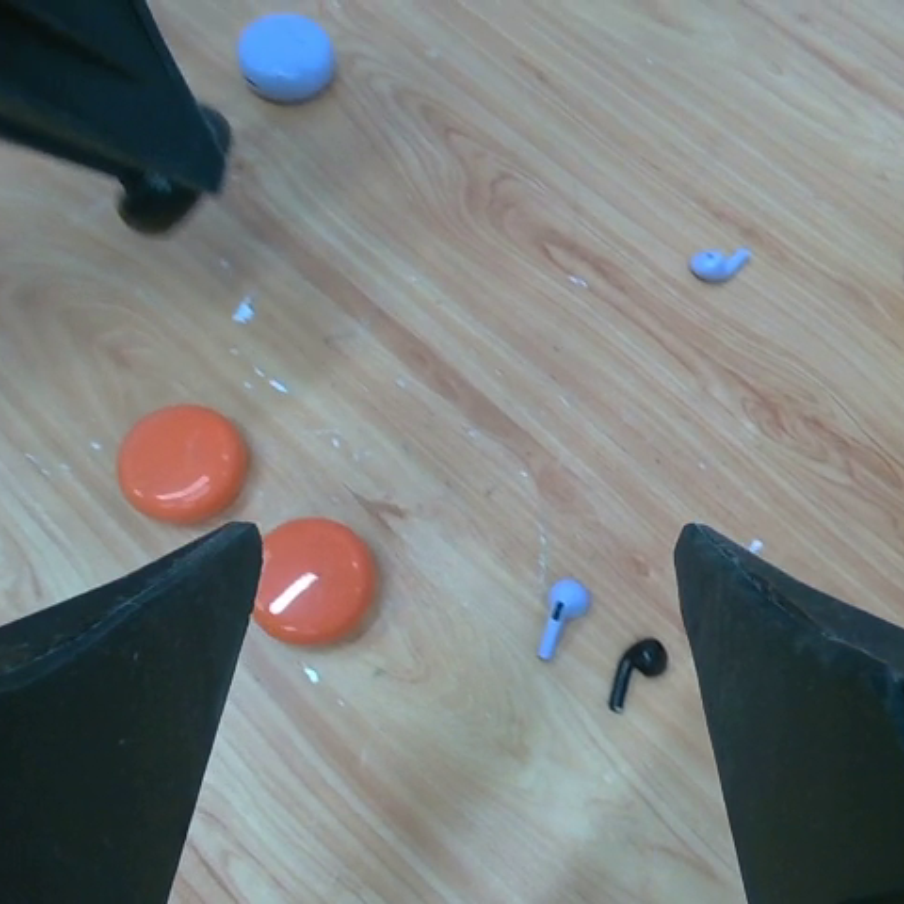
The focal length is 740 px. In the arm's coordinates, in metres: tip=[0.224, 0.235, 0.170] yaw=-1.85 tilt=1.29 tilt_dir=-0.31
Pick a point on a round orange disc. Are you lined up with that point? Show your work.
Round orange disc: pixel (321, 573)
Spot straight below the gripper: (443, 655)
Gap right in the image ~ -0.047 m
Gap up in the image ~ 0.027 m
Image right, in the arm's axes = (cos(yaw), sin(yaw)) = (cos(-1.85), sin(-1.85)) = (-0.276, -0.961)
Image up, in the arm's axes = (-sin(yaw), cos(yaw)) = (0.961, -0.276)
Move = gap right * image right + gap up * image up = -0.047 * (-0.276, -0.961) + 0.027 * (0.961, -0.276) = (0.039, 0.038) m
New position = tip + move = (0.224, 0.235) + (0.039, 0.038) = (0.263, 0.273) m
Length of the move = sqrt(0.039**2 + 0.038**2) = 0.054 m
Lined up (within 0.02 m)? 0.054 >= 0.02, so no
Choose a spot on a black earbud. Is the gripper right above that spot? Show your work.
Black earbud: pixel (646, 658)
Spot straight below the gripper: (443, 655)
Gap right in the image ~ 0.080 m
Gap up in the image ~ -0.001 m
Image right, in the arm's axes = (cos(yaw), sin(yaw)) = (cos(-1.85), sin(-1.85)) = (-0.276, -0.961)
Image up, in the arm's axes = (-sin(yaw), cos(yaw)) = (0.961, -0.276)
Move = gap right * image right + gap up * image up = 0.080 * (-0.276, -0.961) + (-0.001) * (0.961, -0.276) = (-0.023, -0.077) m
New position = tip + move = (0.224, 0.235) + (-0.023, -0.077) = (0.201, 0.158) m
Length of the move = sqrt((-0.023)**2 + (-0.077)**2) = 0.080 m
Lined up (within 0.02 m)? 0.080 >= 0.02, so no
